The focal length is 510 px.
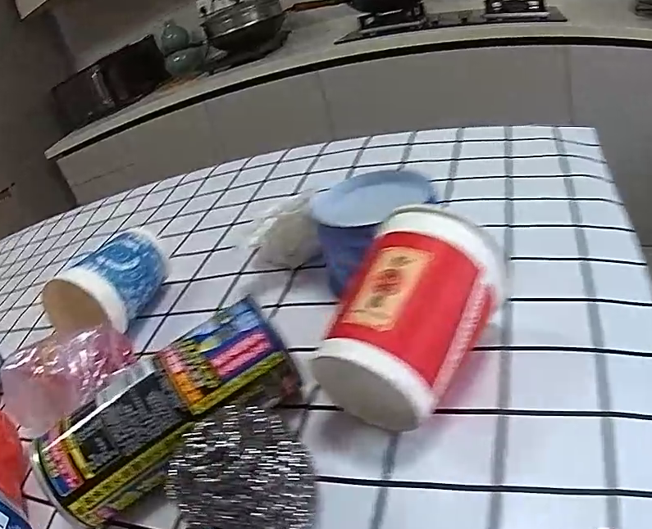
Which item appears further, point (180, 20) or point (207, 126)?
point (180, 20)

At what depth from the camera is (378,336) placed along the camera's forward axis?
18.4 centimetres

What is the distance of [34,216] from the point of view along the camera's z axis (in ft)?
6.957

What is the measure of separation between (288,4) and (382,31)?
2.162 feet

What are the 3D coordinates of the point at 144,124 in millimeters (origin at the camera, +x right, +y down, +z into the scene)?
(-715, -586, 1868)

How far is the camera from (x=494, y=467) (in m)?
0.178

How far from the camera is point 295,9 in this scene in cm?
157.4

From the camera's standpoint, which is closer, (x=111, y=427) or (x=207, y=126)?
(x=111, y=427)

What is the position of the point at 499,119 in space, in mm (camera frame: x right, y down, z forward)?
(518, -483, 1493)

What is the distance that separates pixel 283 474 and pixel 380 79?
153.3 centimetres

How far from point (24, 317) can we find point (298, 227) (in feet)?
1.080

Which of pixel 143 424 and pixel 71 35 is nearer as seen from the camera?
pixel 143 424

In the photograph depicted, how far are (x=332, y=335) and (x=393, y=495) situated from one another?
0.223 feet

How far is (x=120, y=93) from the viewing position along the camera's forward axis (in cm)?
200.8

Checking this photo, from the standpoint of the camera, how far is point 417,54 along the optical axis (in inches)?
57.09

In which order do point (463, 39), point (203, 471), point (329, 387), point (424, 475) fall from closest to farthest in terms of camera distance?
1. point (203, 471)
2. point (424, 475)
3. point (329, 387)
4. point (463, 39)

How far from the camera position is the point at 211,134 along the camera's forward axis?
5.989 feet

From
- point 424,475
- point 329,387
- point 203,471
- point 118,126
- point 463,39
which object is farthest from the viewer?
point 118,126

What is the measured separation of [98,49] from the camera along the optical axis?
230.4 cm

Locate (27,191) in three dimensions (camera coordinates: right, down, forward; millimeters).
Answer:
(-1401, -433, 2083)

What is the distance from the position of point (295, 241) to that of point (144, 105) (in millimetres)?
1831

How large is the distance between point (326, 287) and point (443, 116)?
4.536 feet

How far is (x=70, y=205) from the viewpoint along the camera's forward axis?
2.322m
